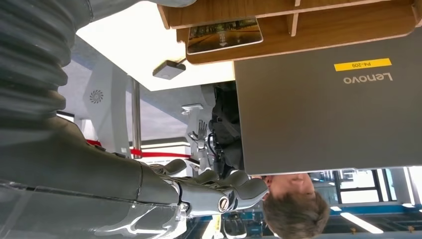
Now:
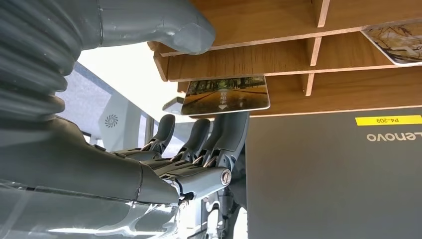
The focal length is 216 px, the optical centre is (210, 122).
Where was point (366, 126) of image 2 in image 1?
[343, 71]
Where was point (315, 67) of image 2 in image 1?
[299, 7]
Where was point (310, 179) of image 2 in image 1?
[296, 120]
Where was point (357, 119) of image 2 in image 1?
[335, 65]
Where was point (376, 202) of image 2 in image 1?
[350, 133]
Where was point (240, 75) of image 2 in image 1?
[235, 18]
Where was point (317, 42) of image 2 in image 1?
out of view
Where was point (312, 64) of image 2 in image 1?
[296, 4]
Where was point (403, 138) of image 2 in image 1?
[374, 78]
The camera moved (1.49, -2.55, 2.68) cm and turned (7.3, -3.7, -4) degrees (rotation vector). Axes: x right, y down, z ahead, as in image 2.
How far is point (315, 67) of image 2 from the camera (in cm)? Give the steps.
Same point in image 1: (299, 7)
Lens distortion: small
Without the rotation = (299, 7) rotated by (-7.3, 3.7, 4) degrees = (317, 44)
Disparity in y = 44 - 67 = -23 px
Pixels from centre = 44 - 122 = -78 px
Depth = (focal length * move down - pixels from centre * move ahead) / disparity = (216 * (-2.55) - (-78) * 2.68) / (-23) = (-550.8 - (-209.04)) / (-23) = -341.76 / (-23) = 14.9 cm
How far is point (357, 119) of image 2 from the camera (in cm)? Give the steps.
Same point in image 1: (335, 65)
Lens distortion: small
Without the rotation = (335, 65) rotated by (-7.3, 3.7, 4) degrees = (354, 101)
Disparity in y = 101 - 119 = -18 px
Pixels from centre = 101 - 122 = -21 px
Depth = (focal length * move down - pixels from centre * move ahead) / disparity = (216 * (-2.55) - (-21) * 2.68) / (-18) = (-550.8 - (-56.28)) / (-18) = -494.52 / (-18) = 27.5 cm
